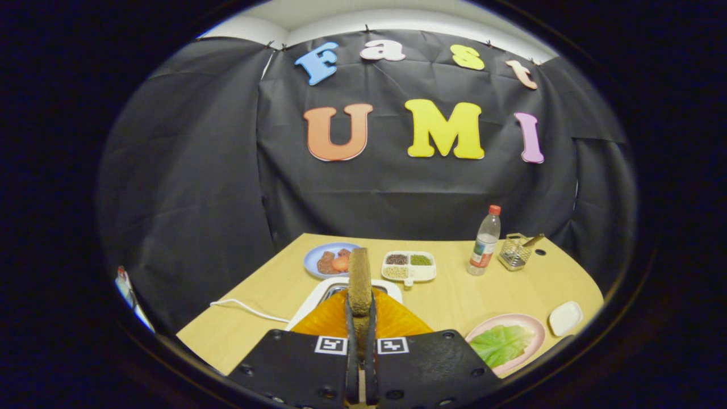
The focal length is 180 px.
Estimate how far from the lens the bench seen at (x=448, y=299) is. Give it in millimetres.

362

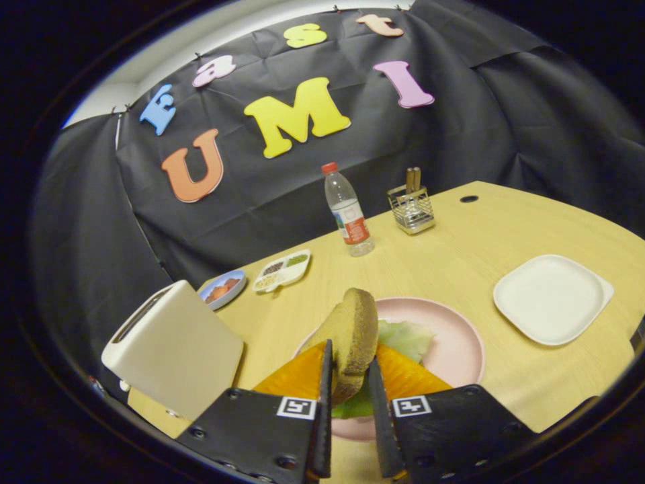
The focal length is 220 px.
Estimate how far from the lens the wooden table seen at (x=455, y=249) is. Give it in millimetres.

337

